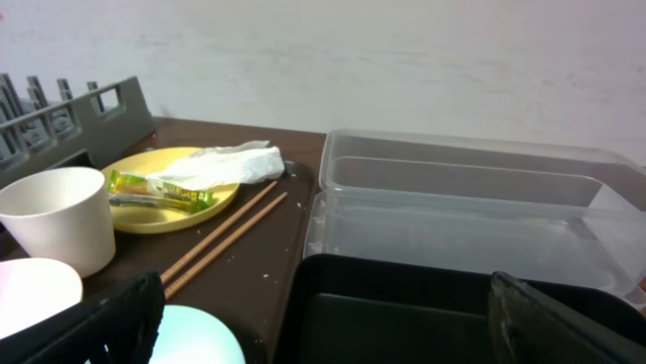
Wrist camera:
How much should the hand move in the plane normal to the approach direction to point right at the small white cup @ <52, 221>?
left: 8.1 inches; down: 2.4 inches
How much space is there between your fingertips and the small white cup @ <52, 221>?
10.0 inches
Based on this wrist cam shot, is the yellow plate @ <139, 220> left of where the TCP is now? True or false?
true
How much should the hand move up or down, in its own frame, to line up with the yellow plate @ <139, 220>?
down: 4.9 inches
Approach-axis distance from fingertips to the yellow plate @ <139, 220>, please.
9.6 inches
